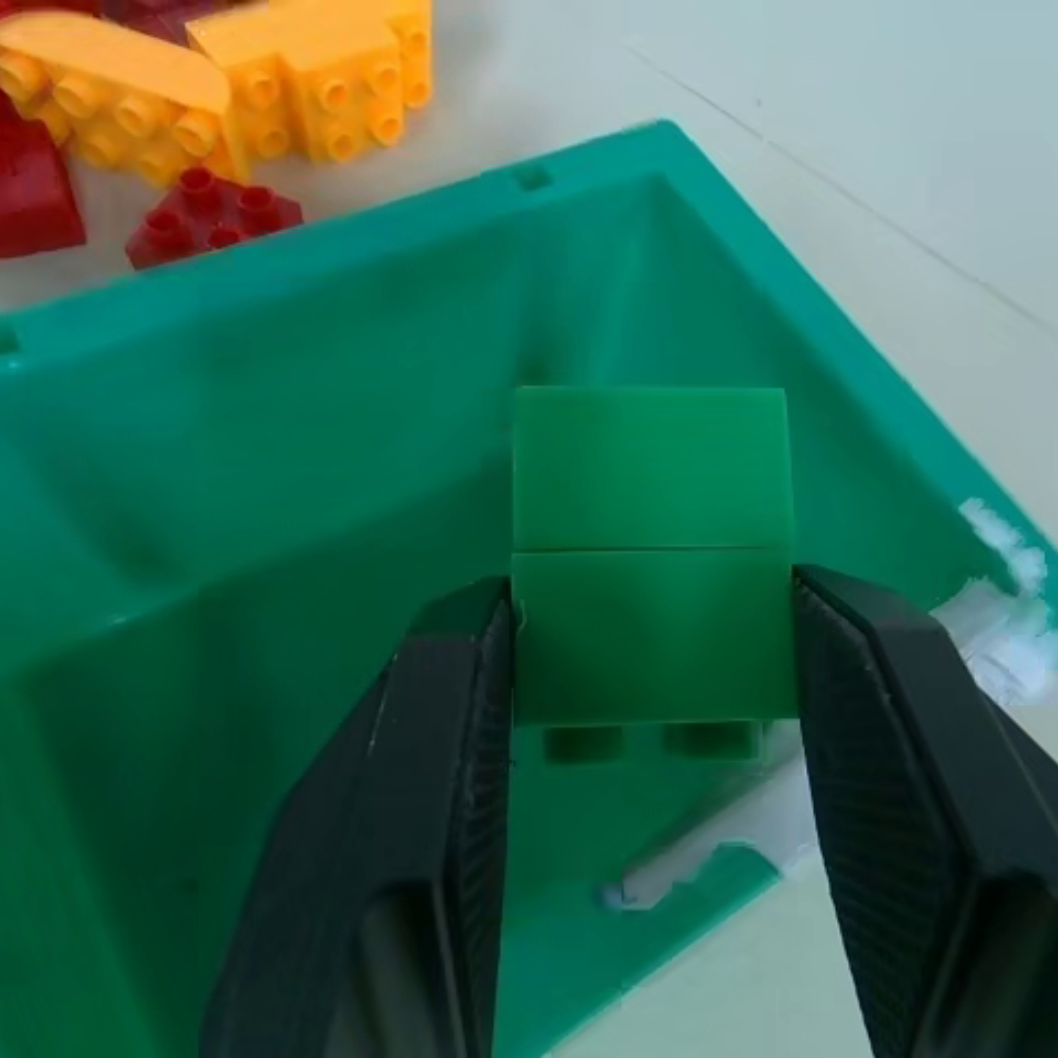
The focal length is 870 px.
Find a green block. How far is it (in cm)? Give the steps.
Position in the image: (653, 578)
Endpoints: (650, 389), (654, 722)
Size in the image = sqrt((654 - 650)^2 + (722 - 389)^2) = 333 px
True size: about 3.7 cm
Distance = focal length * true size / size in the image = 870 * 3.7 / 333 = 9.7 cm
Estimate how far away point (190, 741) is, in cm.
16.5
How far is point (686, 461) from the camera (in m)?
0.097
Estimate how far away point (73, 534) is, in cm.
15.1
